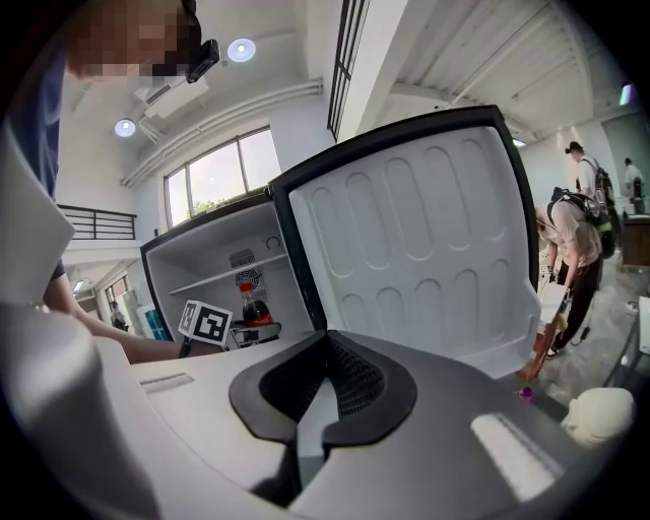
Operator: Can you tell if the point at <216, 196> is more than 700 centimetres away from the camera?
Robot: No.
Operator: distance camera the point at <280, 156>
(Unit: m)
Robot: 2.937 metres.
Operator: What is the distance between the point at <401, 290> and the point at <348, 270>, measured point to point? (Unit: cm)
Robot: 8.6 centimetres.
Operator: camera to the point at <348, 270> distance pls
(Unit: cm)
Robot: 23.9 centimetres.
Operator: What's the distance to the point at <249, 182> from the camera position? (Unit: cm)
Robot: 315.8 centimetres.
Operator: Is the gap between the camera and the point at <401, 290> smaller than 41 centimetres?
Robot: Yes.
